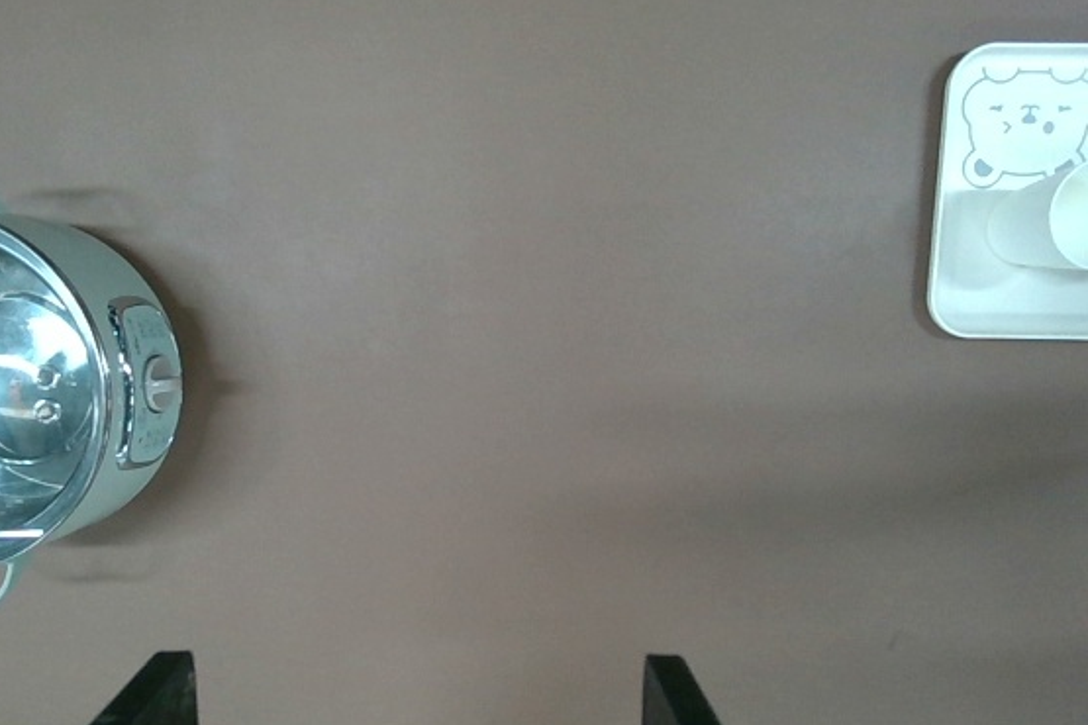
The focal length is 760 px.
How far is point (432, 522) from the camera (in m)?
0.63
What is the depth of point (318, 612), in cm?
64.0
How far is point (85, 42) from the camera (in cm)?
59.0
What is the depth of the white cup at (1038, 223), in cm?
54.3
